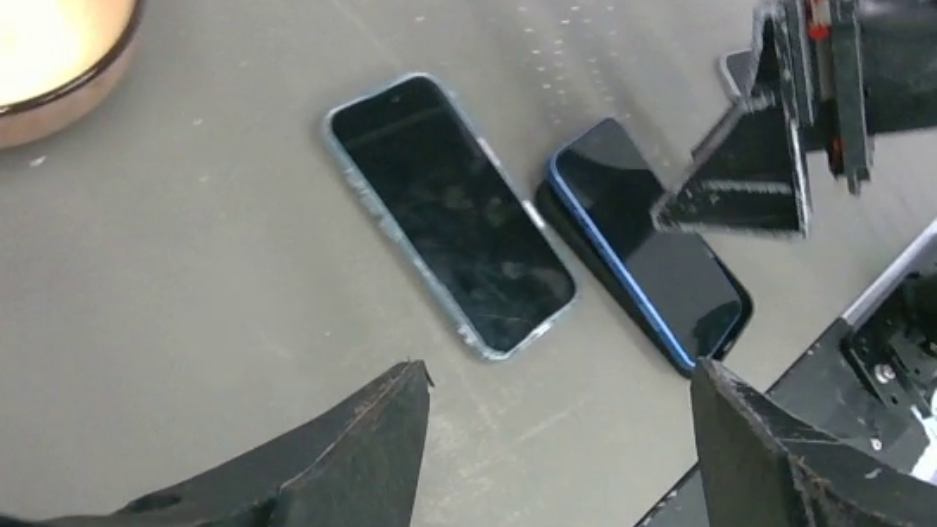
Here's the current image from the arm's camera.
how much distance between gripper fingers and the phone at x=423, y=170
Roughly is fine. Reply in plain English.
The gap is 220 mm.
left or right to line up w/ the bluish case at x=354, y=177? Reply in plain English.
The bluish case at x=354, y=177? left.
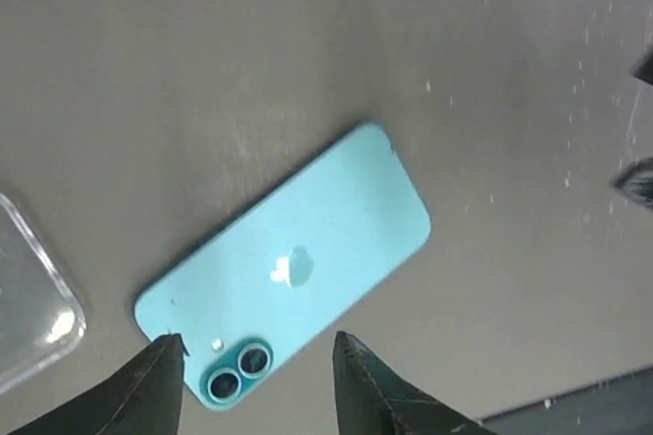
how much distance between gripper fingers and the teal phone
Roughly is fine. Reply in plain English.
The gap is 118 mm.
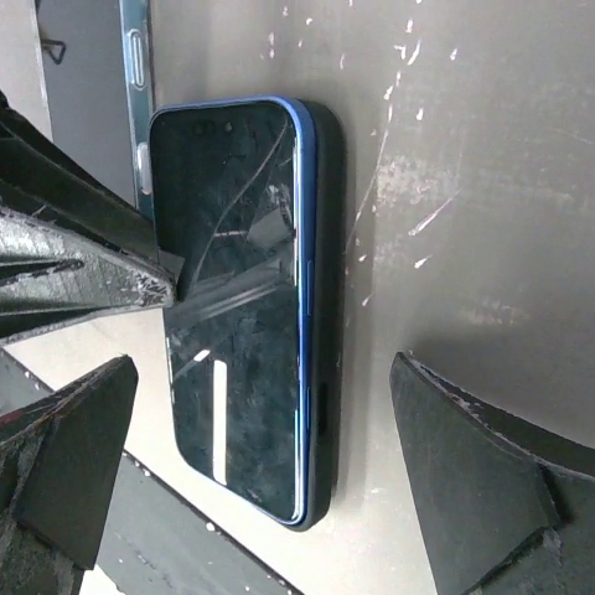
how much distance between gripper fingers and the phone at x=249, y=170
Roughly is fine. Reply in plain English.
The gap is 60 mm.
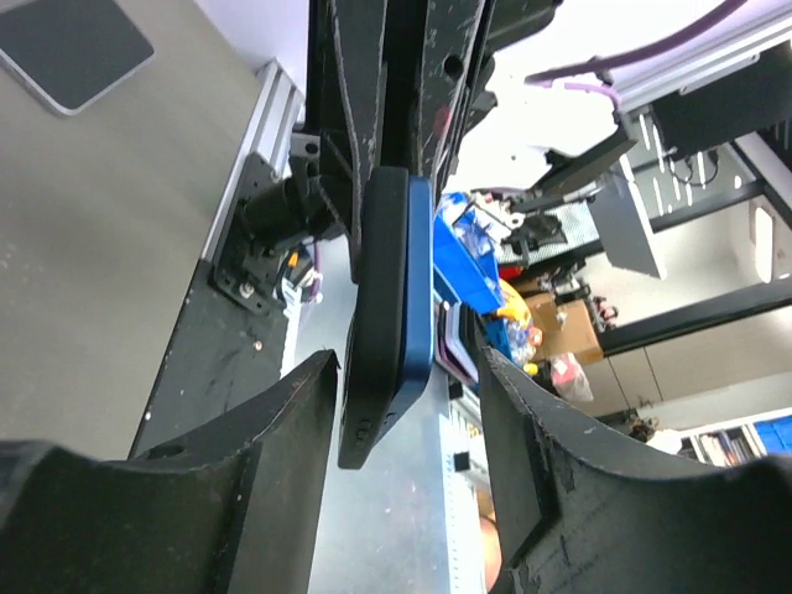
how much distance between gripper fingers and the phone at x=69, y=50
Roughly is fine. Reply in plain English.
The gap is 392 mm.
